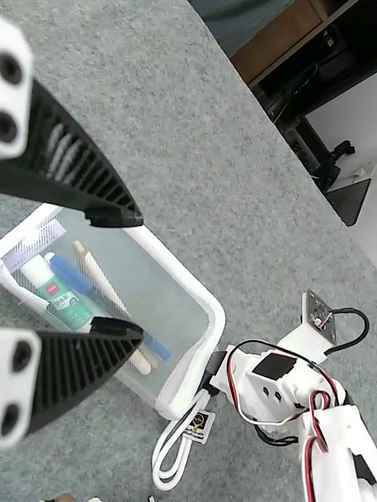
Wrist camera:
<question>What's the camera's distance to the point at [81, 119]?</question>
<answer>The distance from the camera to the point at [81, 119] is 35.8 cm.</answer>
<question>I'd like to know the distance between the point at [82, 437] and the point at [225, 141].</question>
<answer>A straight line from the point at [82, 437] to the point at [225, 141] would be 36.0 cm long.</answer>
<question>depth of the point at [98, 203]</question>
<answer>Seen from the camera, the point at [98, 203] lies at a depth of 10.9 cm.</answer>
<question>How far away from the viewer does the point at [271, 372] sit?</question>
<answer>The point at [271, 372] has a depth from the camera of 27.5 cm.</answer>
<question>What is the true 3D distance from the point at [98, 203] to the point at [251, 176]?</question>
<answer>In the real scene, the point at [98, 203] and the point at [251, 176] are separated by 38.7 cm, point to point.</answer>
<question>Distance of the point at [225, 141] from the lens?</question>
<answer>The camera's distance to the point at [225, 141] comes out to 46.1 cm.</answer>
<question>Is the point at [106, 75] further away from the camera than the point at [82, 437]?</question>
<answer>Yes.</answer>
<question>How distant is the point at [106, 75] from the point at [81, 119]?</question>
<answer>The straight-line distance between the point at [81, 119] and the point at [106, 75] is 6.6 cm.</answer>
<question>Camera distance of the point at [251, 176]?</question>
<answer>The point at [251, 176] has a depth from the camera of 47.4 cm.</answer>
